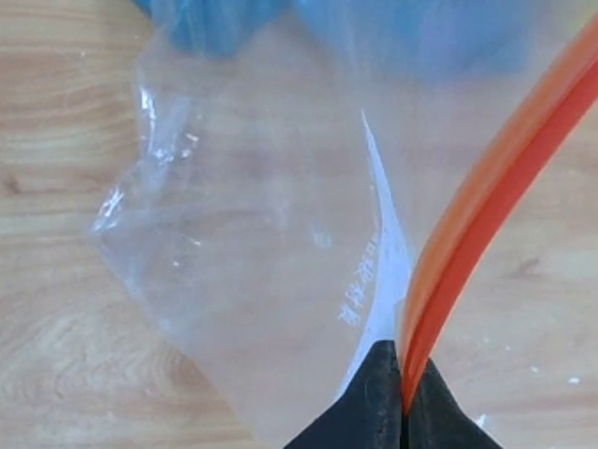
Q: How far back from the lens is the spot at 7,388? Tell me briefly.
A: About 33.1 cm.
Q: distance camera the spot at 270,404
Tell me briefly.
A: Estimated at 34.6 cm.
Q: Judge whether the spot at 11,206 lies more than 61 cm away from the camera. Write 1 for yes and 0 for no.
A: 0
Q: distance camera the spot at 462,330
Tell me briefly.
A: I'd say 36.1 cm.
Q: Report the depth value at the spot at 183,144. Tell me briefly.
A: That's 34.8 cm.
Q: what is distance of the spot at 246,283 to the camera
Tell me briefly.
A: Roughly 34.8 cm.
